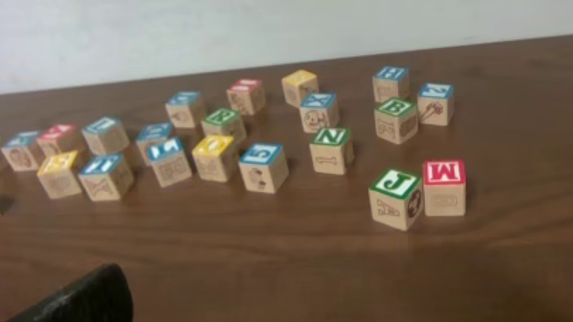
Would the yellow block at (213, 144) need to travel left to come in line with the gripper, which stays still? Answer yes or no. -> no
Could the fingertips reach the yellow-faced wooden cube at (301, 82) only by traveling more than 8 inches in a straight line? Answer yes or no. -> yes
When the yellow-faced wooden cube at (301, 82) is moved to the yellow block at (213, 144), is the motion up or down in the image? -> down
